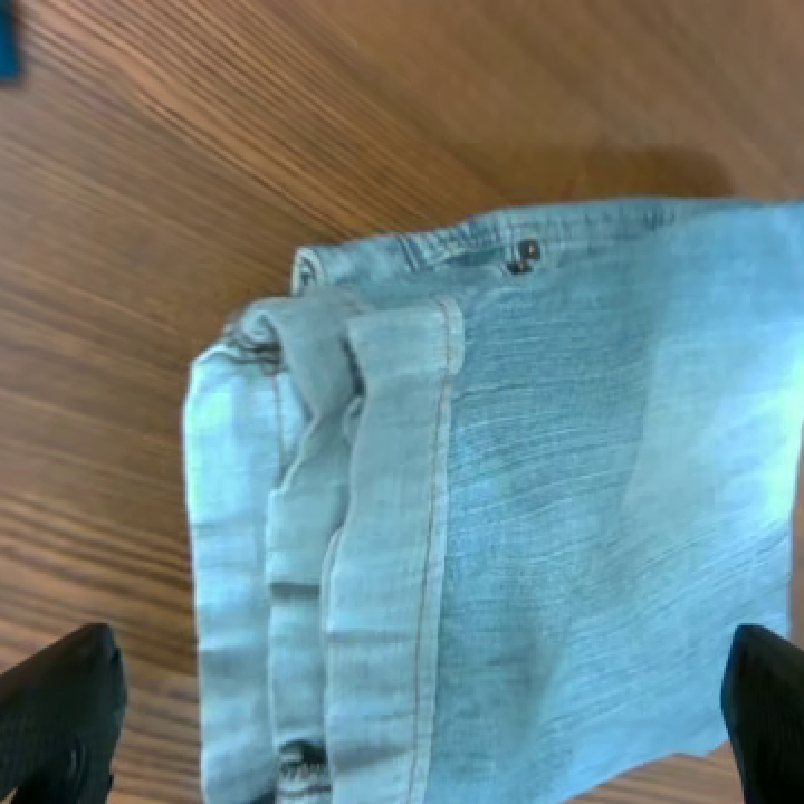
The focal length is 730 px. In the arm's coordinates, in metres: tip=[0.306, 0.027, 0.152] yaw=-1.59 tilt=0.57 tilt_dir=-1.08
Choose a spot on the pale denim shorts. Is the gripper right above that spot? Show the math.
Pale denim shorts: pixel (496, 423)
Where the gripper would land: (207, 445)
Error right in the image ~ 0.084 m
Error up in the image ~ 0.003 m
Image right, in the arm's axes = (cos(yaw), sin(yaw)) = (cos(-1.59), sin(-1.59)) = (-0.019, -1.000)
Image up, in the arm's axes = (-sin(yaw), cos(yaw)) = (1.000, -0.019)
Move = error right * image right + error up * image up = 0.084 * (-0.019, -1.000) + 0.003 * (1.000, -0.019) = (0.001, -0.084) m
Goal = tip + move = (0.306, 0.027) + (0.001, -0.084) = (0.307, -0.057) m
Distance to move = sqrt(0.001**2 + (-0.084)**2) = 0.084 m
Lined up (within 0.02 m)? 0.084 >= 0.02, so no
